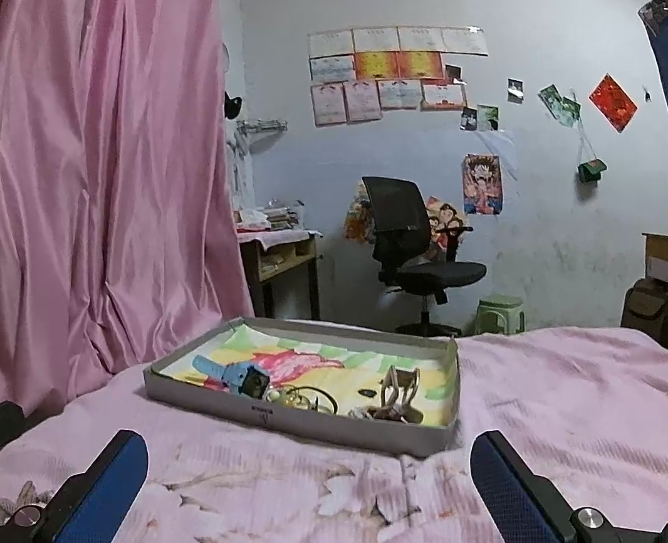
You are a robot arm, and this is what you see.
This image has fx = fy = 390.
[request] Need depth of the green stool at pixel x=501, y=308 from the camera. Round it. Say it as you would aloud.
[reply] Six feet
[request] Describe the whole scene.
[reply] A bed with a pink cover fills the foreground, with a shallow box of small items on it and gripper fingers at the bottom corners. A pink curtain hangs on the left, and a desk, a black office chair and a small green stool stand behind the bed. Certificates, pictures and a red diamond-shaped decoration are on the pale wall.
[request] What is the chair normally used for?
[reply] It is used for sitting on, usually at a desk.
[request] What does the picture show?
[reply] A shallow grey box holding a few small items sits on a pink bedspread in a room with a desk and chair.
